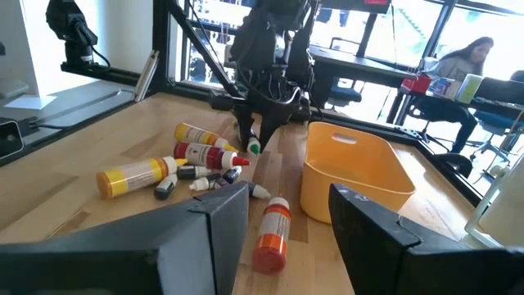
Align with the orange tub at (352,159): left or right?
right

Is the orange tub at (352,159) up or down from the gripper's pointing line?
down

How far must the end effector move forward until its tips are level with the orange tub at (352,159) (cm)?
~36.3 centimetres

